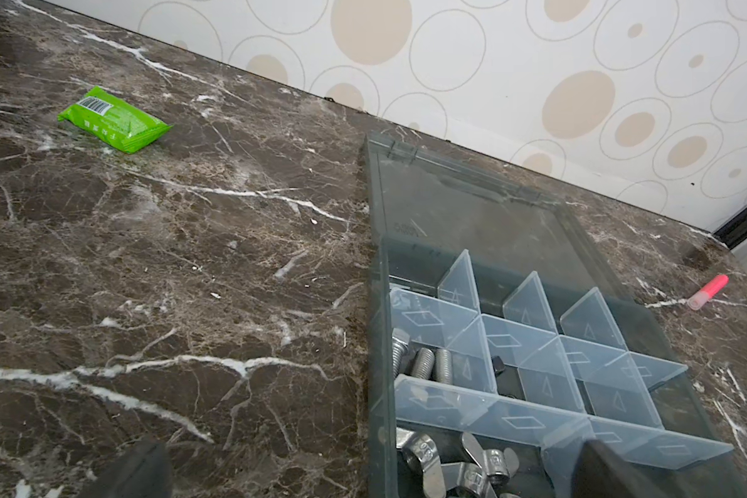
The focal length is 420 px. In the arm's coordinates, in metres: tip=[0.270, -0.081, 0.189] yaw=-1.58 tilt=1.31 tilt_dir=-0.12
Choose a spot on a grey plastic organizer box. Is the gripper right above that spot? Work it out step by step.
Grey plastic organizer box: pixel (466, 234)
Going straight down, the gripper lands: below the image
Offset right in the image ≈ 0.197 m
Offset up in the image ≈ 0.315 m
Image right, in the arm's axes = (cos(yaw), sin(yaw)) = (cos(-1.58), sin(-1.58)) = (-0.009, -1.000)
Image up, in the arm's axes = (-sin(yaw), cos(yaw)) = (1.000, -0.009)
Move = offset right × image right + offset up × image up = 0.197 × (-0.009, -1.000) + 0.315 × (1.000, -0.009) = (0.313, -0.200) m
New position = tip + move = (0.270, -0.081) + (0.313, -0.200) = (0.583, -0.281) m
Length of the move = √(0.313² + (-0.200)²) = 0.371 m
Lined up (within 0.02 m)? 0.371 ≥ 0.02, so no
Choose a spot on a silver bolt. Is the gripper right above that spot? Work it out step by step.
Silver bolt: pixel (441, 351)
Going straight down, the gripper lands: below the image
Offset right in the image ≈ 0.135 m
Offset up in the image ≈ 0.153 m
Image right, in the arm's axes = (cos(yaw), sin(yaw)) = (cos(-1.58), sin(-1.58)) = (-0.009, -1.000)
Image up, in the arm's axes = (-sin(yaw), cos(yaw)) = (1.000, -0.009)
Move = offset right × image right + offset up × image up = 0.135 × (-0.009, -1.000) + 0.153 × (1.000, -0.009) = (0.152, -0.136) m
New position = tip + move = (0.270, -0.081) + (0.152, -0.136) = (0.422, -0.217) m
Length of the move = √(0.152² + (-0.136)²) = 0.204 m
Lined up (within 0.02 m)? 0.204 ≥ 0.02, so no
